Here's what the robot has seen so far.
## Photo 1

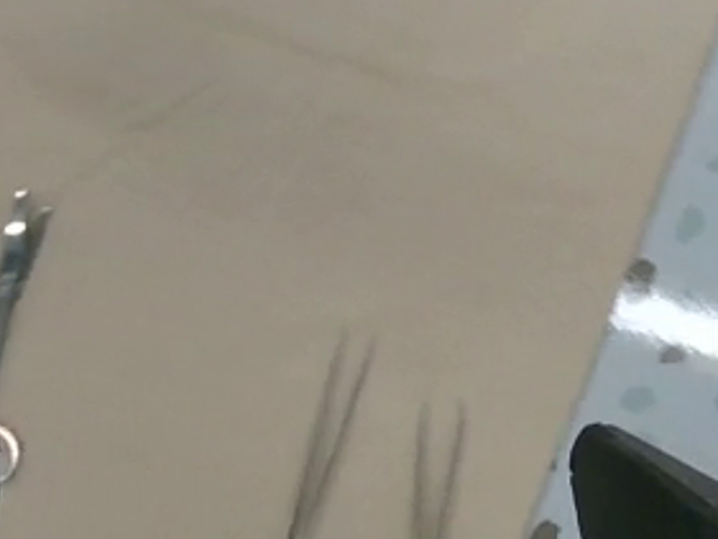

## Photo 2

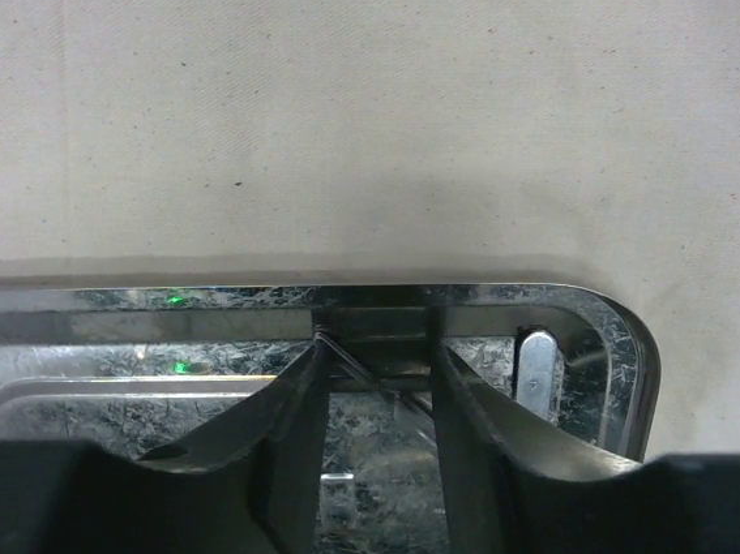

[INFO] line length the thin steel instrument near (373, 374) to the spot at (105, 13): 11.2 cm
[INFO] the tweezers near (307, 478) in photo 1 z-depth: 43.8 cm
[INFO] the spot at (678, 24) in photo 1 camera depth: 44.9 cm
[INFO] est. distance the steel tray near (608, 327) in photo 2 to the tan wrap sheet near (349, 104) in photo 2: 9.3 cm
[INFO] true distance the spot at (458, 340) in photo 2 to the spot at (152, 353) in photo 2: 8.8 cm
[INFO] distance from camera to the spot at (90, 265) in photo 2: 13.9 cm
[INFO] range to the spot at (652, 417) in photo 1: 43.3 cm
